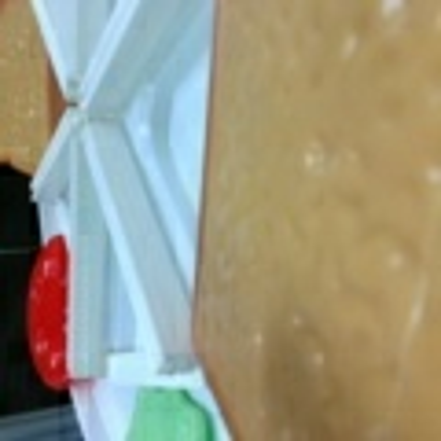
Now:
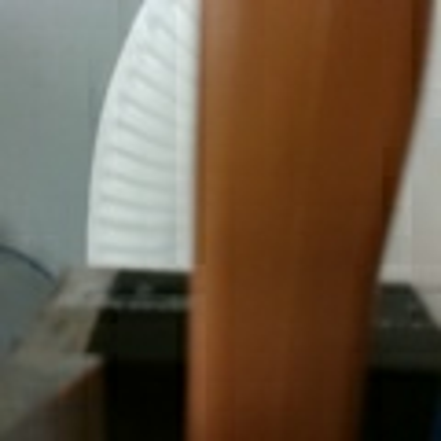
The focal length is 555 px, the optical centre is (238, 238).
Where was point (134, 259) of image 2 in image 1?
out of view
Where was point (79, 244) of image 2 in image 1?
out of view
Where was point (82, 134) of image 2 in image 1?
out of view
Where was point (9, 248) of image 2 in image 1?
out of view
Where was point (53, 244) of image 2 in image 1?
out of view
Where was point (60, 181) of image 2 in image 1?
out of view
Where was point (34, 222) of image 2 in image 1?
out of view
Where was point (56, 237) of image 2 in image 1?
out of view
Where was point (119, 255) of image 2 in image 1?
out of view
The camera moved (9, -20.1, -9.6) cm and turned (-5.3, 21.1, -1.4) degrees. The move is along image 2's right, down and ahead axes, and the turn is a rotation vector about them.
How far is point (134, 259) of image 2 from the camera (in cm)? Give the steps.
Same point in image 1: out of view, so can't triangulate
Depth ≈ 19.7 cm
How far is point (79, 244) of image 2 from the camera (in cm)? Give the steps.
Same point in image 1: out of view, so can't triangulate
Depth ≈ 24.3 cm
